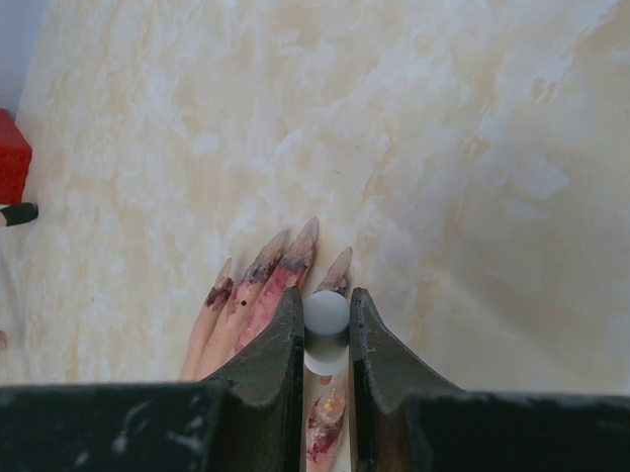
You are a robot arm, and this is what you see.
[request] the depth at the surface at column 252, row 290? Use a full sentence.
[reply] From the lens, the surface at column 252, row 290 is about 20.7 cm away.
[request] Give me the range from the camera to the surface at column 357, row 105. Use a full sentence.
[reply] In this image, the depth of the surface at column 357, row 105 is roughly 19.3 cm.
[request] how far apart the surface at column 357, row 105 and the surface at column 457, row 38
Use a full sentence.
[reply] The segment joining the surface at column 357, row 105 and the surface at column 457, row 38 has a length of 5.0 cm.
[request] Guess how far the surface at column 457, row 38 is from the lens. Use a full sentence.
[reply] Relative to the camera, the surface at column 457, row 38 sits at a depth of 16.3 cm.
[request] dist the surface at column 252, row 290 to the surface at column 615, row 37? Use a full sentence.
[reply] The actual distance between the surface at column 252, row 290 and the surface at column 615, row 37 is close to 17.0 cm.
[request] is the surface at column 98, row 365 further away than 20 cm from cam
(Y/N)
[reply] Y.
